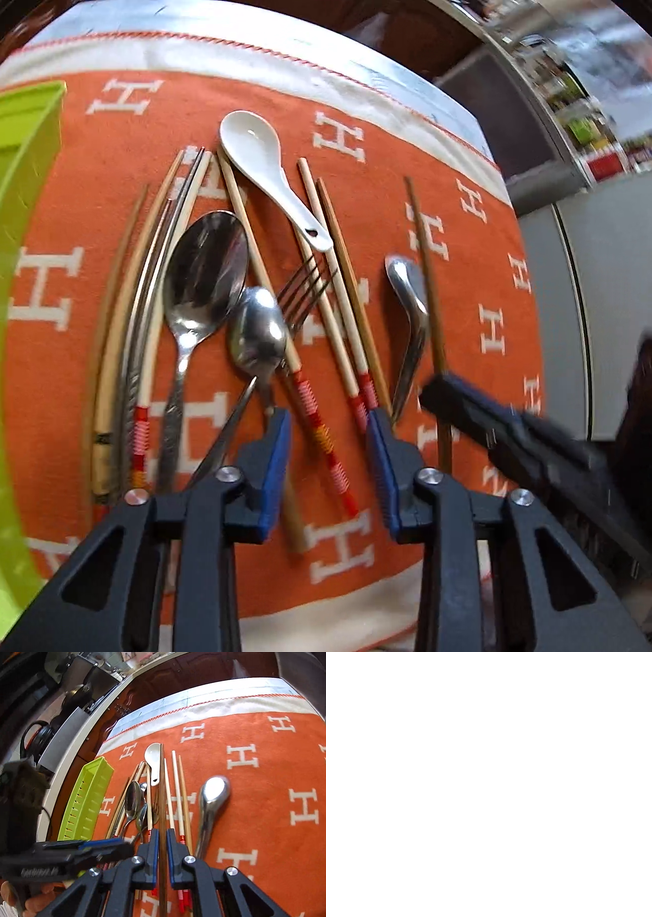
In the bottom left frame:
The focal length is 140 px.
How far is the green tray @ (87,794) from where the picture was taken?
The camera is 25.9 cm from the green tray @ (87,794).
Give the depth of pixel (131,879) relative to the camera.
Looks like 5.9 cm.
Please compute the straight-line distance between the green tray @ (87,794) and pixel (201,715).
They're about 29.3 cm apart.
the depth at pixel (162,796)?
The depth is 14.5 cm.
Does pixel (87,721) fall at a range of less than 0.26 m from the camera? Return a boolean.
false
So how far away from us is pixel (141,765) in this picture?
Around 27.2 cm.
